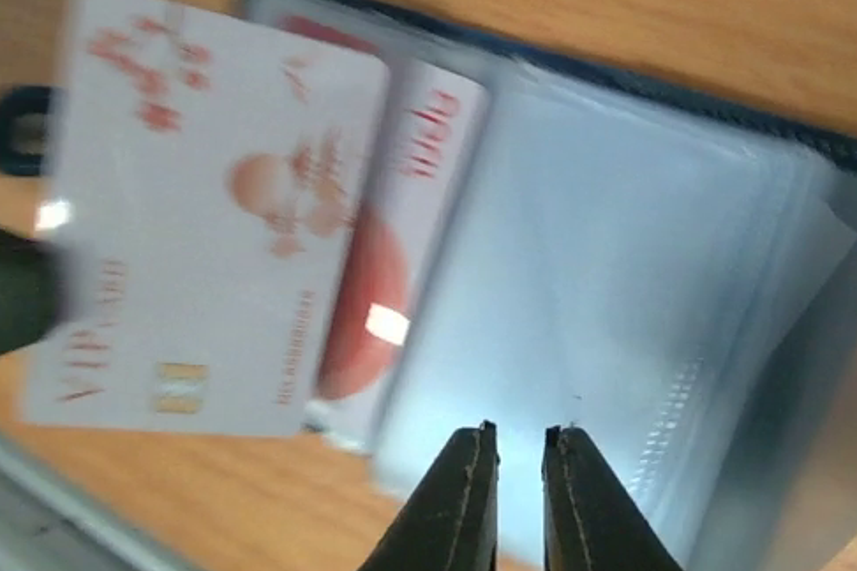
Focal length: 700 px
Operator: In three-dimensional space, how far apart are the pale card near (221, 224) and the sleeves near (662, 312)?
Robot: Approx. 8.7 cm
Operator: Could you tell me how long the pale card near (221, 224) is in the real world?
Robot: Approx. 8.6 cm
